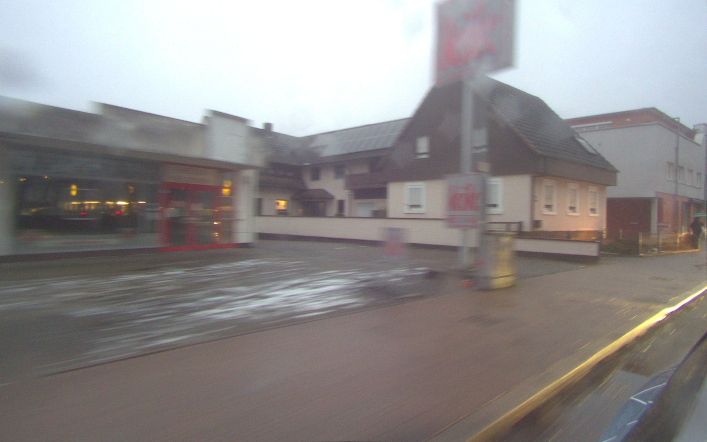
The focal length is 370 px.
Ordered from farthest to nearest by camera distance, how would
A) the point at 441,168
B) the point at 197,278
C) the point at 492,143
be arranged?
1. the point at 441,168
2. the point at 492,143
3. the point at 197,278

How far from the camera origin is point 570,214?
18419 mm

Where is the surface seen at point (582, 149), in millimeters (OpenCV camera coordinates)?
(12530, -3478, 19587)

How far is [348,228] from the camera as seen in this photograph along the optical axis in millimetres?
18941

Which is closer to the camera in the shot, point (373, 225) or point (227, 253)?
point (227, 253)

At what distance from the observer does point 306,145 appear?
1297 inches

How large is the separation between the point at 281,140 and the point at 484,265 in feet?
96.1

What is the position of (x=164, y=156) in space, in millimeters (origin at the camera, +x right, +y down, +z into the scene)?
(-6311, -1977, 12502)

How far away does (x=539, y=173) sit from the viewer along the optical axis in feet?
54.2

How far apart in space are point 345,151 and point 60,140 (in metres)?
20.1

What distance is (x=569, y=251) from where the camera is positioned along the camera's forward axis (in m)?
12.4

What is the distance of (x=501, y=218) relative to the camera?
17.2 meters

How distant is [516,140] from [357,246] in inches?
356

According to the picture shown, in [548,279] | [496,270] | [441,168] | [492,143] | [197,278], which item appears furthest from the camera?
[441,168]

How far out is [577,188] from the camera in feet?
62.5

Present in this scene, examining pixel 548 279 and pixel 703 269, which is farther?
pixel 703 269

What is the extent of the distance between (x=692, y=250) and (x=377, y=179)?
16.9 meters

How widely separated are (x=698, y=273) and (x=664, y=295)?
4.72m

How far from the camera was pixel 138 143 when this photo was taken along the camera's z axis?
10.4 meters

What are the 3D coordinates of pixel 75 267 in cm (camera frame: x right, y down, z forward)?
(-686, 123, 918)

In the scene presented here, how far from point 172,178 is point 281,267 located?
19.4 feet

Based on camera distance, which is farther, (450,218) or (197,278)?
(450,218)

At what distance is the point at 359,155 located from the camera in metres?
26.6
